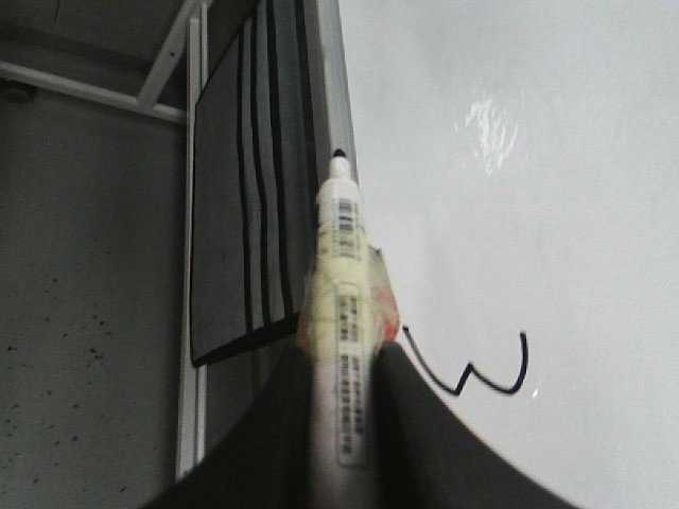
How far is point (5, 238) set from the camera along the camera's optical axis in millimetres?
978

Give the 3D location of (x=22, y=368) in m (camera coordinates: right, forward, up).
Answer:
(-0.568, 0.926, -0.222)

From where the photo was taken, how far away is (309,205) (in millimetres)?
485

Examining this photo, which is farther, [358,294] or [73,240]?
[73,240]

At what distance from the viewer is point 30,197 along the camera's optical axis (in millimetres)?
1025

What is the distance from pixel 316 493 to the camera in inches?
3.54

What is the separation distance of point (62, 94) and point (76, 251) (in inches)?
13.92

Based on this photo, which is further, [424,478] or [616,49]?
[616,49]

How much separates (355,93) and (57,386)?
847 millimetres

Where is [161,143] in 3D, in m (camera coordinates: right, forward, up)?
(-0.424, 1.215, 0.232)

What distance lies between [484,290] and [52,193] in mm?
997

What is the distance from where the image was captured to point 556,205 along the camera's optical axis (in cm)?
32.5

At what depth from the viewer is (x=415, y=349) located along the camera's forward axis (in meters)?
0.332

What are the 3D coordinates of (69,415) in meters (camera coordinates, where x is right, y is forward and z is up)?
(-0.495, 0.945, -0.310)

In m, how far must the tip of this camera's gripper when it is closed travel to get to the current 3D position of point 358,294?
0.020

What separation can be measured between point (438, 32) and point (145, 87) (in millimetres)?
861

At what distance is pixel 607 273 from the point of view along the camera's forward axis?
0.304 meters

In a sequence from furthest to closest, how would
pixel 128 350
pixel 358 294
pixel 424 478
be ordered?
pixel 128 350 → pixel 358 294 → pixel 424 478

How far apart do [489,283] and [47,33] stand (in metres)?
1.076

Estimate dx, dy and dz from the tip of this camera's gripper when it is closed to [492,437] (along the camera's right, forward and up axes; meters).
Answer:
(0.085, 0.185, -0.080)

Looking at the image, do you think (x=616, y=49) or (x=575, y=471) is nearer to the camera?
(x=575, y=471)

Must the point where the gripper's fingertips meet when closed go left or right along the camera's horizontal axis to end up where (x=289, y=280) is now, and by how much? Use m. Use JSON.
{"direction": "left", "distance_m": 0.053}

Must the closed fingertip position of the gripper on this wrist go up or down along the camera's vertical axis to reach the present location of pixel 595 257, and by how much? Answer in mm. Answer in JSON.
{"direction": "up", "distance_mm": 24}

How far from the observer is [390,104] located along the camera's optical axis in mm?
389

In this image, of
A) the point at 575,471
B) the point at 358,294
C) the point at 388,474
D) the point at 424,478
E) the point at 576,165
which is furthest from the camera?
the point at 576,165

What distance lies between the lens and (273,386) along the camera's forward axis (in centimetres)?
9.4

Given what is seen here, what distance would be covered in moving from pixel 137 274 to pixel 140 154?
280mm
